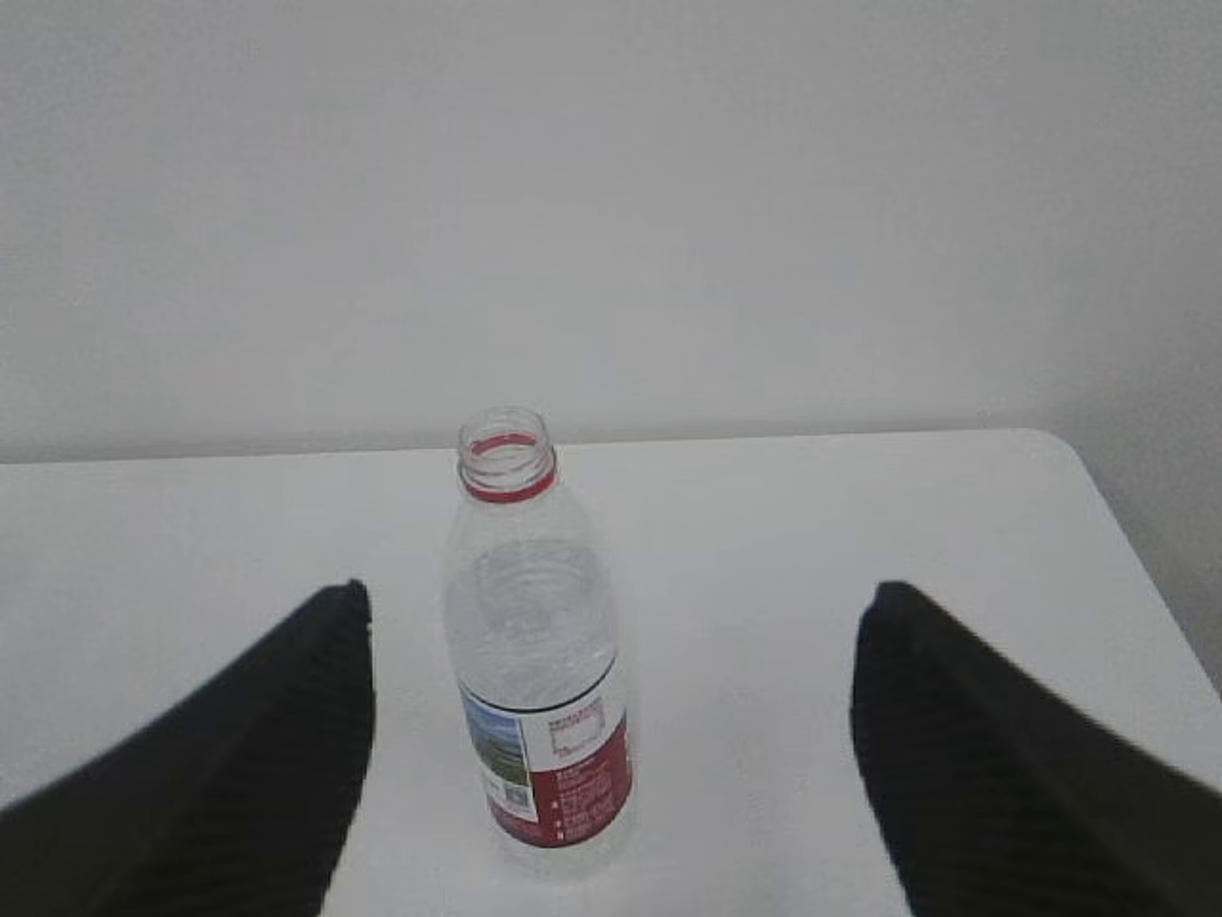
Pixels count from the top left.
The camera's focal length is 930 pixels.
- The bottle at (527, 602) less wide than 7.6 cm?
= yep
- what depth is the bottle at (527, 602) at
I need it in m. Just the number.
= 0.32
